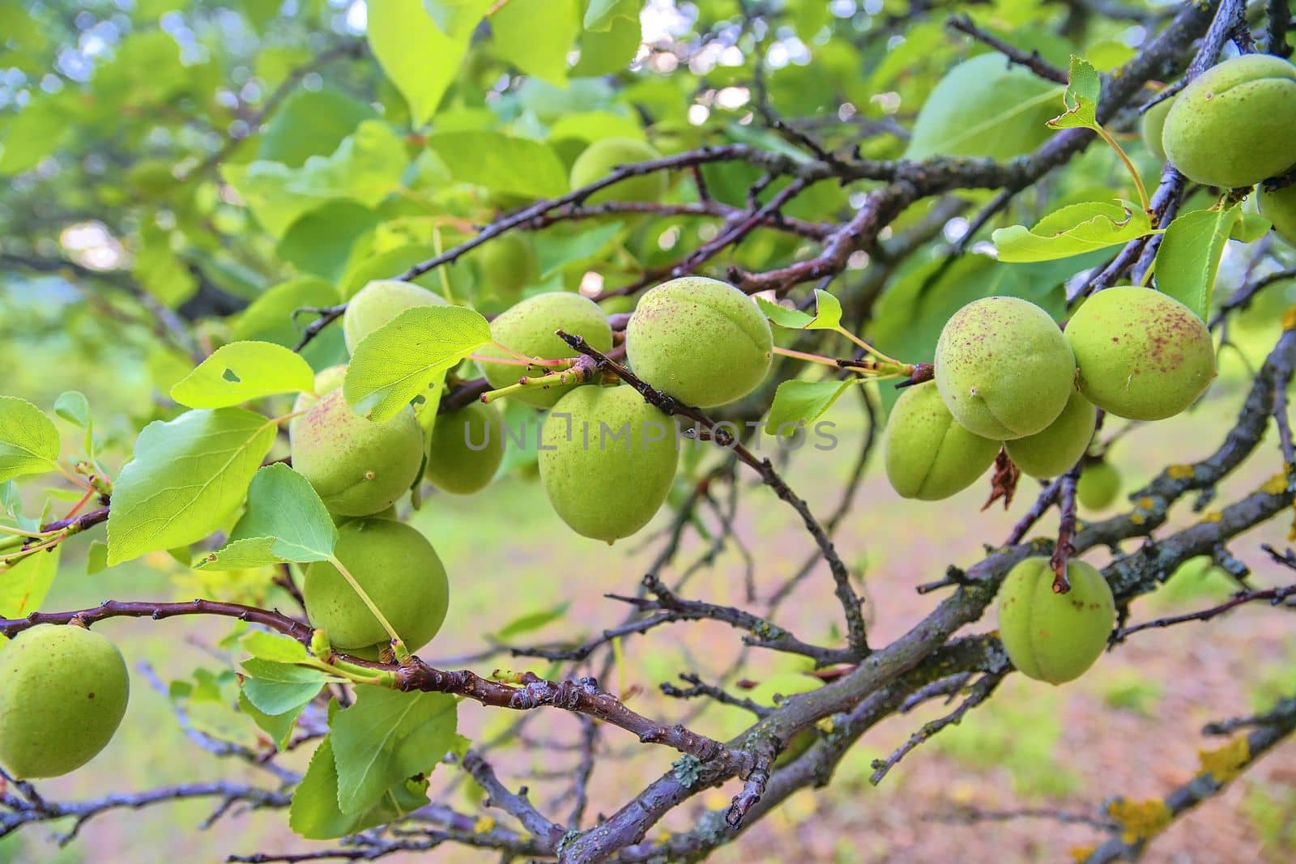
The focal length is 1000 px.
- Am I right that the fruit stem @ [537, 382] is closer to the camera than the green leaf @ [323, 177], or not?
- Yes
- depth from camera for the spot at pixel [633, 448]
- 266 millimetres or so.
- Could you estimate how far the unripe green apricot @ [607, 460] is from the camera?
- About 265 millimetres from the camera.
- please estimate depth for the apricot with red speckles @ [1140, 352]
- Depth: 243 millimetres.
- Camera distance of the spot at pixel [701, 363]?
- Somewhere near 258 millimetres.
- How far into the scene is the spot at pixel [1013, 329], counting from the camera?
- 247 millimetres from the camera.
